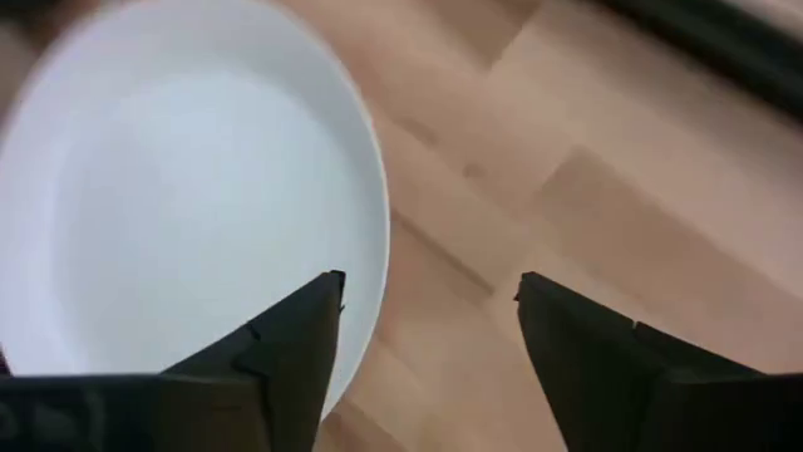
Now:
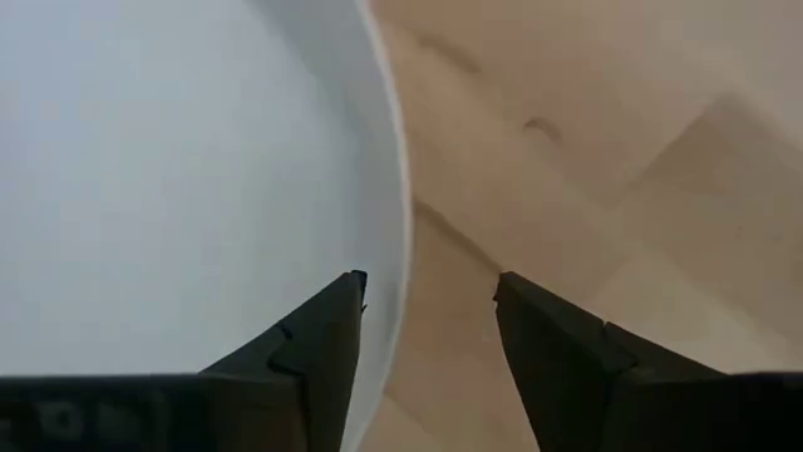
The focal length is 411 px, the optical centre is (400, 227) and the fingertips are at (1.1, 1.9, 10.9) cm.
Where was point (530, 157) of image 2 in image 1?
[468, 187]
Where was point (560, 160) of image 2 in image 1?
[486, 188]
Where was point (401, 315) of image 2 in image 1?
[381, 298]
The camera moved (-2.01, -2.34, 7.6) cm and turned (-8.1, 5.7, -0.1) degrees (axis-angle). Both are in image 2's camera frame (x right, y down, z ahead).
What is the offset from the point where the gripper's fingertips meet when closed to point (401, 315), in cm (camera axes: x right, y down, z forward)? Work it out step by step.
Match in image 1: (381, 298)
Lens distortion: small
Without the rotation = (381, 298) rotated by (8.1, -5.7, 0.1) degrees = (340, 239)
Shift in y = 239 - 315 = -76 px
Pixels from centre = 239 - 227 = 12 px
Depth = (focal length * move down - pixels from centre * move ahead) / shift = (411 * (-2.34) - 12 * 7.6) / (-76) = (-961.74 - 91.2) / (-76) = -1052.94 / (-76) = 13.9 cm
Right of the camera = (x - centre x) * depth / focal length = (401 - 400) * 13.9 / 411 = 0.0 cm
Down from the camera = (y - centre y) * depth / focal length = (315 - 227) * 13.9 / 411 = 3.0 cm
Offset = (right, down, depth) - fingertips = (0.0, 3.0, 13.9) - (1.1, 1.9, 10.9) = (-1.1, 1.1, 3.0) cm
Between the fingers? no
